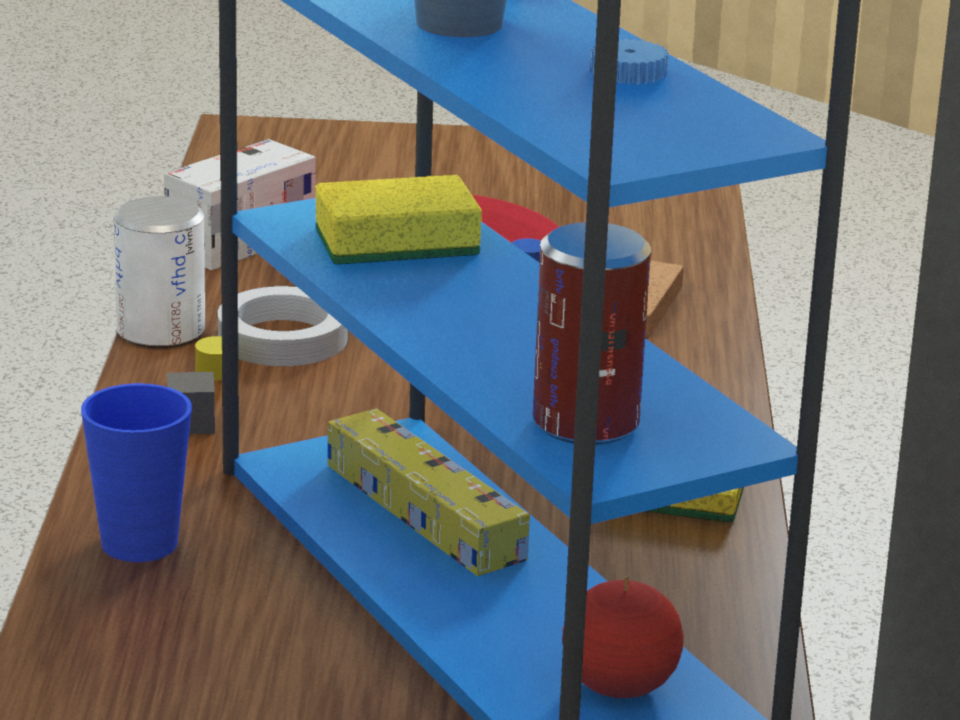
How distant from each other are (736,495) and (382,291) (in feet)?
1.093

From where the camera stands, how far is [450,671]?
1.749 metres

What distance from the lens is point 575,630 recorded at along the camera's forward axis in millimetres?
1570

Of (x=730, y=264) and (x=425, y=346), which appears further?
(x=730, y=264)

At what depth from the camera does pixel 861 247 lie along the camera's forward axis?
15.600ft

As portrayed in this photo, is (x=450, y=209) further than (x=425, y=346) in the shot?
Yes

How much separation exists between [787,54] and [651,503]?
400.7cm

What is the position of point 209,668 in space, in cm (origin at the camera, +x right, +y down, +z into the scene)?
(-17.9, 20.5, 176.7)

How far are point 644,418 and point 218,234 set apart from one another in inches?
31.36

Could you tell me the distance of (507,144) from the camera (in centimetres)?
154.1

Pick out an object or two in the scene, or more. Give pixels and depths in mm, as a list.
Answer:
- sponge [397, 219]: 1848 mm

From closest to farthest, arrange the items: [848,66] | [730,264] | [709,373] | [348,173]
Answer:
1. [848,66]
2. [709,373]
3. [730,264]
4. [348,173]

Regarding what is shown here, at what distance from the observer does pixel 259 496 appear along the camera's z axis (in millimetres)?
1980

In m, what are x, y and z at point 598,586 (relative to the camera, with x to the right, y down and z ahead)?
(0.076, 0.146, 1.720)

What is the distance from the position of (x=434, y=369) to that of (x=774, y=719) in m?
0.310

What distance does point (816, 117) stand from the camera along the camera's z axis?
536.7 cm

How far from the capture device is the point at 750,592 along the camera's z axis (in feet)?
6.175

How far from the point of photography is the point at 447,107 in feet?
5.247
